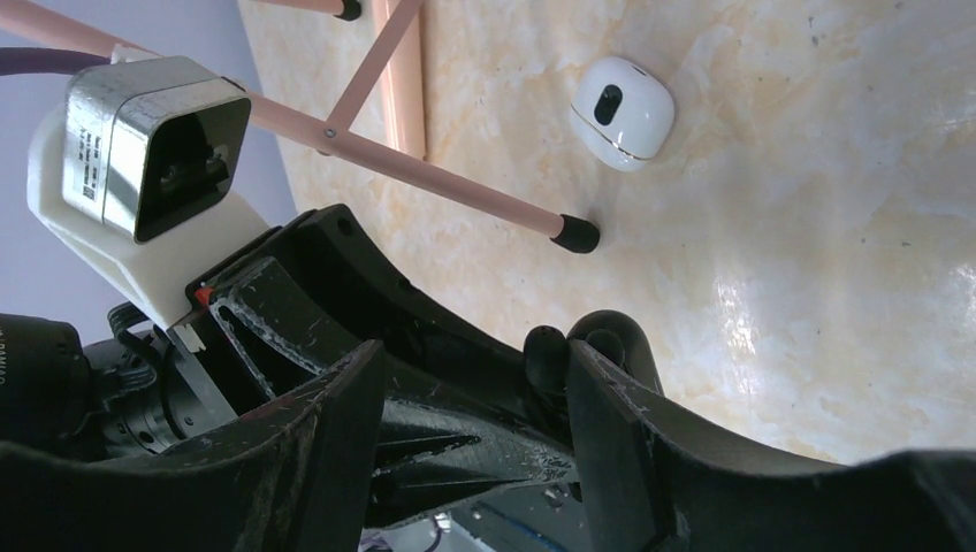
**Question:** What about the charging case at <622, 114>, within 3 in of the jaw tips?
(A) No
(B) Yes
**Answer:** (A)

